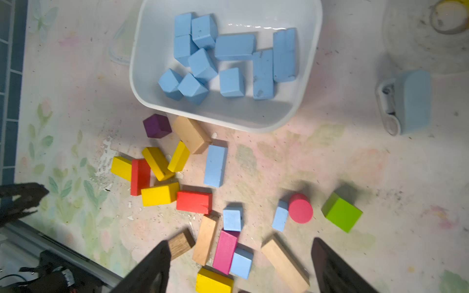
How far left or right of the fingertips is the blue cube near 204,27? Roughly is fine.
left by 0.05 meters
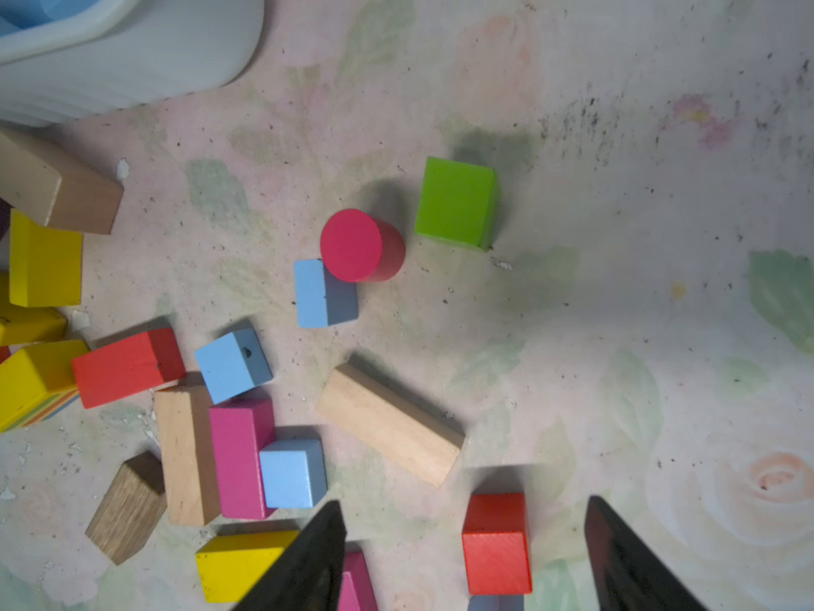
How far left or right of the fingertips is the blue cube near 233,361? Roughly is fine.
left by 0.12 meters
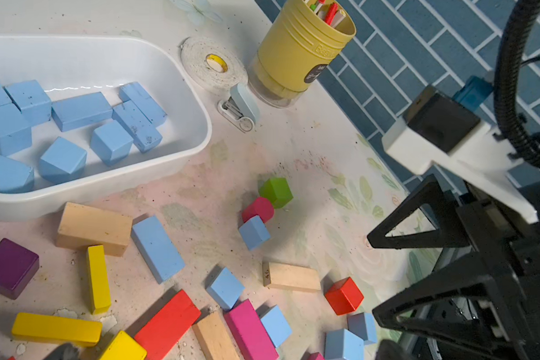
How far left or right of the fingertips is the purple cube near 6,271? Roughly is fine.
left by 0.16 meters
